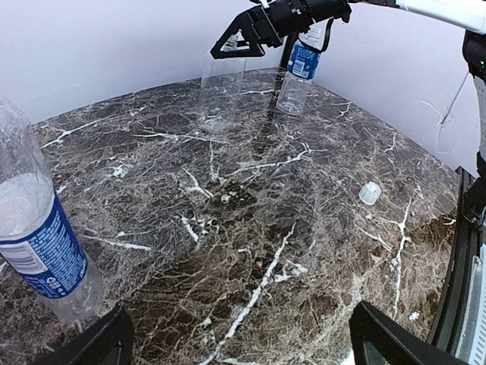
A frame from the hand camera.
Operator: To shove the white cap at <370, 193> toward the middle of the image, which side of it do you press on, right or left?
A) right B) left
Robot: A
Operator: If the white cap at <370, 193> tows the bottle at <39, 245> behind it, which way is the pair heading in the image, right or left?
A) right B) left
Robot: A
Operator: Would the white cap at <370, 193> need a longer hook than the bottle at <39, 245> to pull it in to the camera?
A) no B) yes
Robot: B
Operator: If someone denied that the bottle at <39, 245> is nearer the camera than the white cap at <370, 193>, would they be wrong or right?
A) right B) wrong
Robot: B
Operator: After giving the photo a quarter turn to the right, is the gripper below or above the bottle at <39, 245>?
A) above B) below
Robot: B
